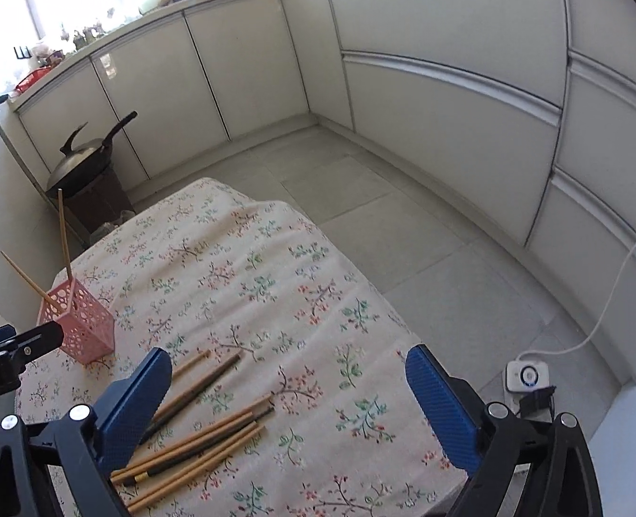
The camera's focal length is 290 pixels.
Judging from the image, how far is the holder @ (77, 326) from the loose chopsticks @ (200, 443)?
Somewhere around 21.7 centimetres.
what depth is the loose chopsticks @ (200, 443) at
I'd estimate 22.7 centimetres.
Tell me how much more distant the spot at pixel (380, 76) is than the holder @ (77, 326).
Approximately 45.3 centimetres.
